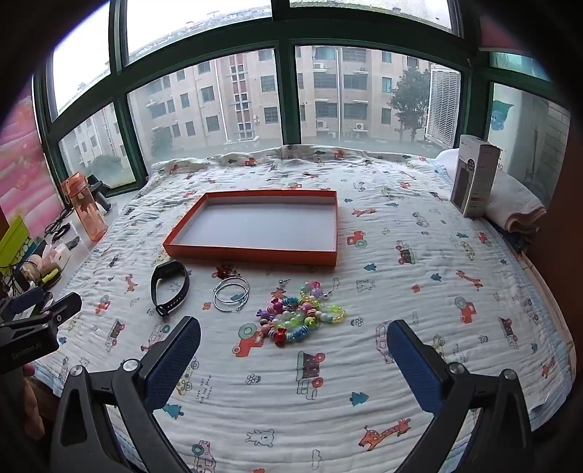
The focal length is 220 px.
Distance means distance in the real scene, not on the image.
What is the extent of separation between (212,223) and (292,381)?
34.6 centimetres

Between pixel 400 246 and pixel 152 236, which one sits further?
pixel 152 236

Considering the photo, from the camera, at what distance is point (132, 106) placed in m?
0.536

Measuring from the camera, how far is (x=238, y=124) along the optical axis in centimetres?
62.6

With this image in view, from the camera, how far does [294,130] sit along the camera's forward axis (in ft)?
1.989

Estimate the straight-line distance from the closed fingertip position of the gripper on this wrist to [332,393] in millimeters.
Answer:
128

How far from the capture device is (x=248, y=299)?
0.960ft

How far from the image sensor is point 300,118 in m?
0.602

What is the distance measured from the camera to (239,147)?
0.678m

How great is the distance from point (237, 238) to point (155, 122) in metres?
0.631

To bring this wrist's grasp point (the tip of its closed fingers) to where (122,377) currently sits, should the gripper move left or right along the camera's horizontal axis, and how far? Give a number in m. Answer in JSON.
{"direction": "left", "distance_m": 0.061}

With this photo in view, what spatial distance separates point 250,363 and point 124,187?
948 millimetres

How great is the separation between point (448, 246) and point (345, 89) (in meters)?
0.534

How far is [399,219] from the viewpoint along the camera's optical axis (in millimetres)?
404

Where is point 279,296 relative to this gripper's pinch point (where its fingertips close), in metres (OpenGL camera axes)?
(-0.019, -0.023, -0.164)

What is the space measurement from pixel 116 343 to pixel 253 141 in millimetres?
672

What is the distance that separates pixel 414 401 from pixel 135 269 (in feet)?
1.577

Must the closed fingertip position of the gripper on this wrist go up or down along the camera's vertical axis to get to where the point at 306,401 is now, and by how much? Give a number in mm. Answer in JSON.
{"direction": "down", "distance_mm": 111}

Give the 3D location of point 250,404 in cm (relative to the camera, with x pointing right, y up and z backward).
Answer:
(-4.3, -15.4, -18.6)

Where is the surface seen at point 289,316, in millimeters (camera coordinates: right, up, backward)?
(-4, -78, -265)

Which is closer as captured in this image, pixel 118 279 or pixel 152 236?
pixel 118 279

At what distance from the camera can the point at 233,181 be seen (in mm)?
587

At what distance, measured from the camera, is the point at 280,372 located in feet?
0.700

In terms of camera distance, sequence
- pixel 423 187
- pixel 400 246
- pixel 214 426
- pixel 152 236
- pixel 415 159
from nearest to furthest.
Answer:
pixel 214 426
pixel 400 246
pixel 152 236
pixel 423 187
pixel 415 159

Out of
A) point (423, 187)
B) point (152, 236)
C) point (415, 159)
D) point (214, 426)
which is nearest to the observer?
point (214, 426)

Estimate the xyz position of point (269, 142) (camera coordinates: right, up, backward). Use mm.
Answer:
(-76, 355, -666)

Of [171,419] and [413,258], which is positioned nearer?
[171,419]
